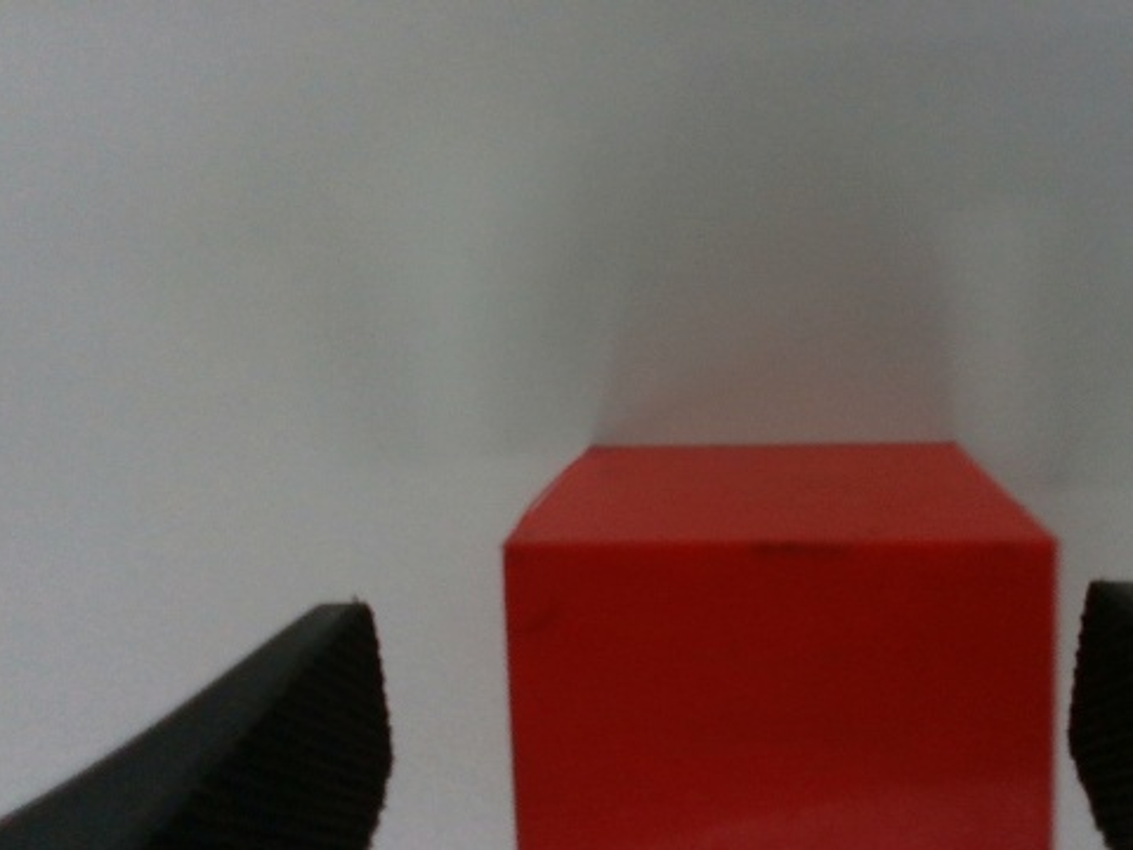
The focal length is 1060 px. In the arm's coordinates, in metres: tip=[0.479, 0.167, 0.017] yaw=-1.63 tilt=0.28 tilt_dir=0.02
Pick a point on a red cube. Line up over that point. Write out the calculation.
Red cube: pixel (782, 598)
Where the gripper would land: (741, 718)
Error right in the picture ≈ 0.003 m
Error up in the picture ≈ 0.017 m
Picture right, in the arm's axes = (cos(yaw), sin(yaw)) = (cos(-1.63), sin(-1.63)) = (-0.059, -0.998)
Picture up, in the arm's axes = (-sin(yaw), cos(yaw)) = (0.998, -0.059)
Move = error right × picture right + error up × picture up = 0.003 × (-0.059, -0.998) + 0.017 × (0.998, -0.059) = (0.017, -0.004) m
Target = tip + move = (0.479, 0.167) + (0.017, -0.004) = (0.496, 0.163) m
Length of the move = √(0.017² + (-0.004)²) = 0.017 m
Already lined up (within 0.02 m)? 0.017 < 0.02, so yes
